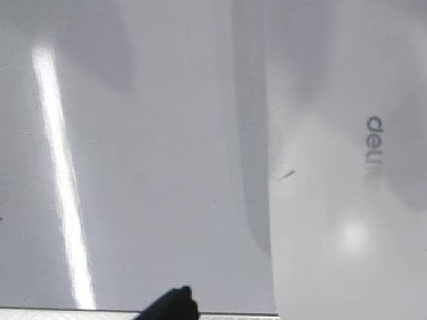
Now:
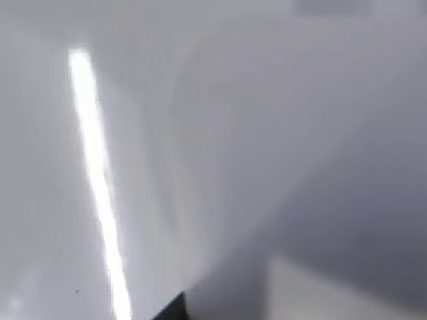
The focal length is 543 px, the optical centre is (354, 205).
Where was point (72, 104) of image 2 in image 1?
out of view
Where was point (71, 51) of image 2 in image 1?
out of view
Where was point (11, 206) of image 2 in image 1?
out of view
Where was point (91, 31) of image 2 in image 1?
out of view
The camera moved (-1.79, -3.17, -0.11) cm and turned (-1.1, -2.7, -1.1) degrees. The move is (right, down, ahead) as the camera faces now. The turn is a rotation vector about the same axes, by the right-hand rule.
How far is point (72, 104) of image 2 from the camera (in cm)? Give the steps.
In image 1: out of view, so can't triangulate
Depth ~ 19.9 cm
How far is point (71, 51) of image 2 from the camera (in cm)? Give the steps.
In image 1: out of view, so can't triangulate
Depth ~ 19.2 cm
